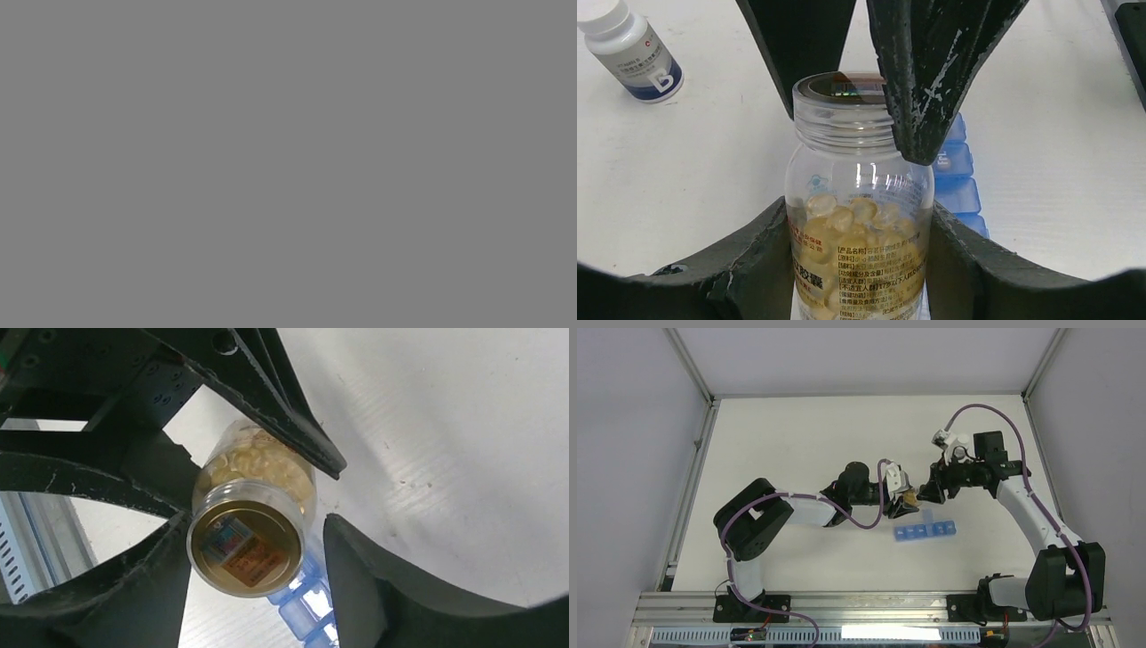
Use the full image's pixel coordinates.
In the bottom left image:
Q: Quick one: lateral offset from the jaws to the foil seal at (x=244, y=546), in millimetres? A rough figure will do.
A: Left: 5 millimeters
